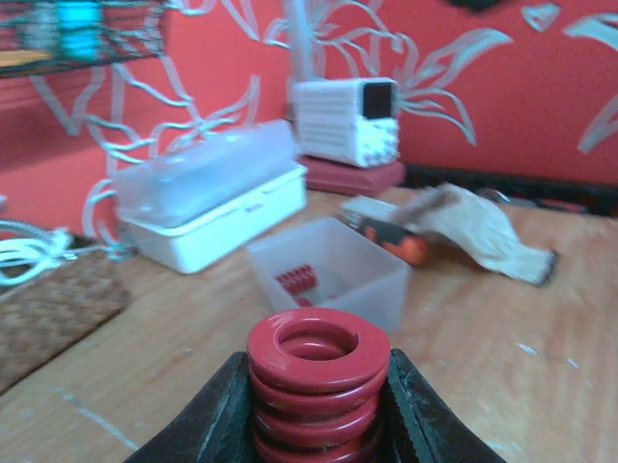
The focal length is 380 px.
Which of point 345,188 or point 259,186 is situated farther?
point 345,188

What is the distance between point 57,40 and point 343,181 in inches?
17.28

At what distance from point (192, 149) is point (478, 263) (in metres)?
0.421

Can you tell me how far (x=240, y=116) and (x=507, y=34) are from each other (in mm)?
472

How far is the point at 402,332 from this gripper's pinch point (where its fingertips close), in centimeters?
28.2

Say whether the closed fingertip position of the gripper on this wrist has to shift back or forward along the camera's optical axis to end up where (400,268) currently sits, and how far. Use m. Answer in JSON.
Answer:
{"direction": "forward", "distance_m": 0.242}

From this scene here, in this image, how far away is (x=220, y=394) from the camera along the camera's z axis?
0.223 ft

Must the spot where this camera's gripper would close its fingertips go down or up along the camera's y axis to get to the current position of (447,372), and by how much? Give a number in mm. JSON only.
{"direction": "down", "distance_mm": 80}

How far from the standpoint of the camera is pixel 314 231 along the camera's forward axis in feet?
1.428

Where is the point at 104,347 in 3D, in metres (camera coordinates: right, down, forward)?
(-0.223, 0.118, 0.394)

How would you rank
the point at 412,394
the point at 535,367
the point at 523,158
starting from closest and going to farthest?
the point at 412,394 → the point at 535,367 → the point at 523,158

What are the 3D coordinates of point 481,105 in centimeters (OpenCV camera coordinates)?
(27.7, -21.8, 62.4)

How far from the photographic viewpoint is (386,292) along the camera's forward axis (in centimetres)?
32.7

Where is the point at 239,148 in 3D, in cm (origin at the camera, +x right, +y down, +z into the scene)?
(-10.6, -12.4, 52.8)

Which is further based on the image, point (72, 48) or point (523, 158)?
point (523, 158)

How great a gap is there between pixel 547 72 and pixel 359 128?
0.941 feet

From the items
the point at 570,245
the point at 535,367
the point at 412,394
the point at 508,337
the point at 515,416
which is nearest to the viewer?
the point at 412,394

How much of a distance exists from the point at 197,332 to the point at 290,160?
0.315 m

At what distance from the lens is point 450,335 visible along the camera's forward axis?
13.68 inches

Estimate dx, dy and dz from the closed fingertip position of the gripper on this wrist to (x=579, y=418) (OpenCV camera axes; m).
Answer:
(0.185, 0.094, 0.166)

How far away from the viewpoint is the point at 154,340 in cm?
39.5

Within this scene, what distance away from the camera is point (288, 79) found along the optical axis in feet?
2.628

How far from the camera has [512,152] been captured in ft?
2.052

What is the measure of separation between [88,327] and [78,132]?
0.963ft

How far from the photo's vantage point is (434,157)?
71.9 centimetres

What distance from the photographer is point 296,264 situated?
0.437 meters

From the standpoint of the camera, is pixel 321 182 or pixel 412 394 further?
pixel 321 182
